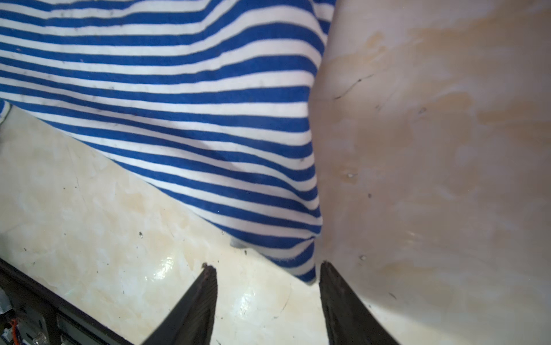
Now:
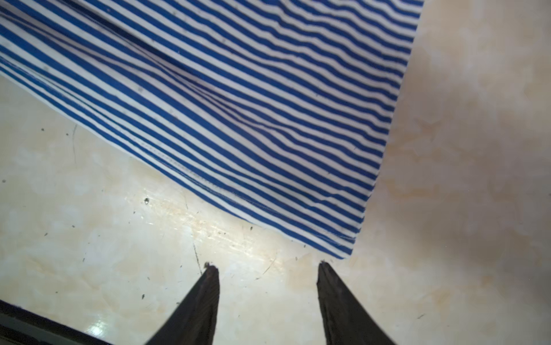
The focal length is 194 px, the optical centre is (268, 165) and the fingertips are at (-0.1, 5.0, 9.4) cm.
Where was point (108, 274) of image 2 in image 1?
[142, 305]
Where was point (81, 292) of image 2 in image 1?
[132, 319]
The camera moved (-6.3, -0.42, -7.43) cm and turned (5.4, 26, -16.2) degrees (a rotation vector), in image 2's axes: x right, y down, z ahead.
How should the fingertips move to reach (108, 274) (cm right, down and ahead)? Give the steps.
Same point in image 1: (142, 305)
Lens distortion: small
Without the rotation = (142, 305) rotated by (-5.4, -26, 16.2) degrees = (-179, 365)
Parallax in x = -179 - 108 = -287 px
Pixels from centre = -179 - 268 = -447 px
Depth = (focal length · move right - pixels from centre · move ahead) / parallax = (194 · (-6.3) - (-447) · (-7.43)) / (-287) = (-1222.2 - 3321.21) / (-287) = -4543.41 / (-287) = 15.8 cm
Right of the camera ≈ -13.1 cm
Down from the camera ≈ 8.4 cm
From the fingertips = (right, down, depth) - fingertips = (-13.1, 8.4, 15.8) - (-0.1, 5.0, 9.4) = (-13.0, 3.4, 6.4) cm
Between the fingers? no
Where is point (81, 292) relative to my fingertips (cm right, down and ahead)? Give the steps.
Same point in image 1: (132, 319)
Lens distortion: small
Without the rotation = (132, 319) rotated by (-5.4, -26, 16.2) degrees = (-234, 400)
Parallax in x = -234 - 81 = -315 px
Pixels from centre = -234 - 268 = -502 px
Depth = (focal length · move right - pixels from centre · move ahead) / parallax = (194 · (-6.3) - (-502) · (-7.43)) / (-315) = (-1222.2 - 3729.86) / (-315) = -4952.06 / (-315) = 15.7 cm
Right of the camera ≈ -15.2 cm
Down from the camera ≈ 9.7 cm
From the fingertips = (right, down, depth) - fingertips = (-15.2, 9.7, 15.7) - (-0.1, 5.0, 9.4) = (-15.1, 4.7, 6.3) cm
Between the fingers? no
